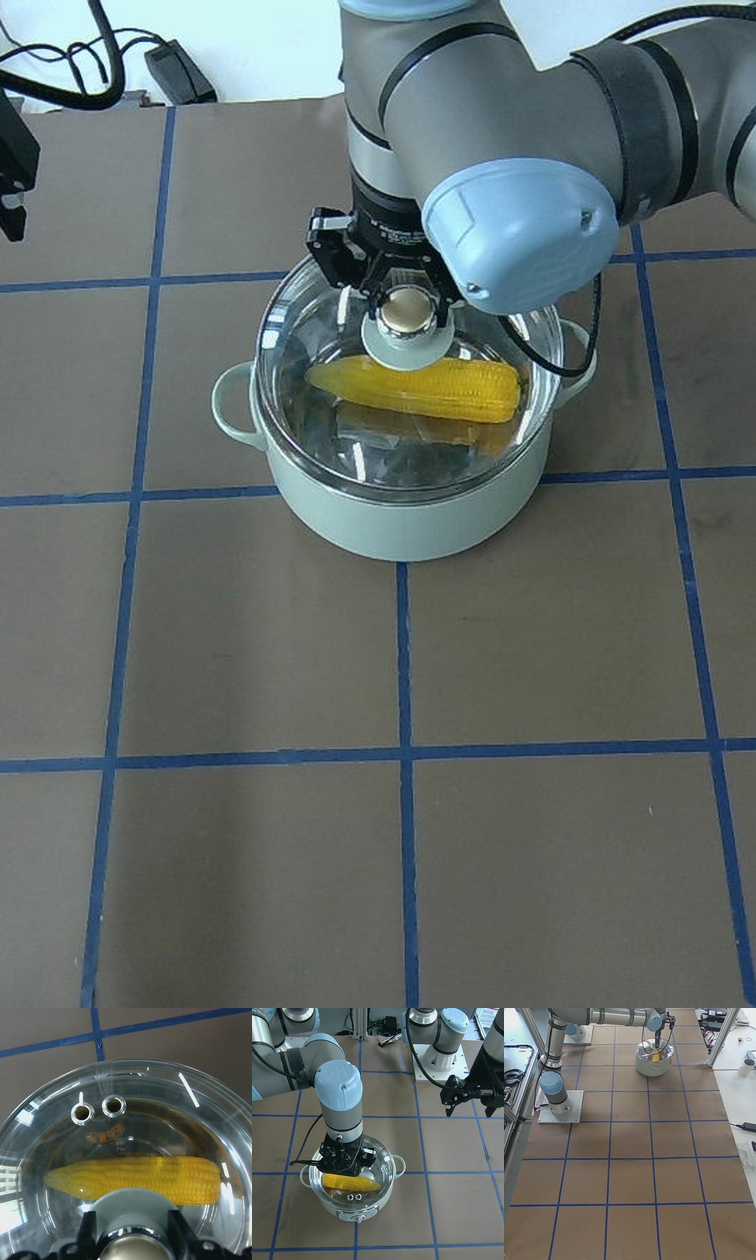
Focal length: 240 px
The distance separating the corn at 154,1176 and point 22,1132 is roughly 4.9 inches.
The distance separating point 174,1042 and point 89,1019 is roughly 4.5 inches.
The distance separating point 154,1051 and point 13,1036 is roughly 7.4 inches.
The distance separating point 113,1247 and point 89,1152 is roughly 6.1 inches.
Measured from the camera, point 22,1132 is 7.7 inches away.
Between point 174,1042 and the corn at 154,1176, the more distant from the lens is point 174,1042.
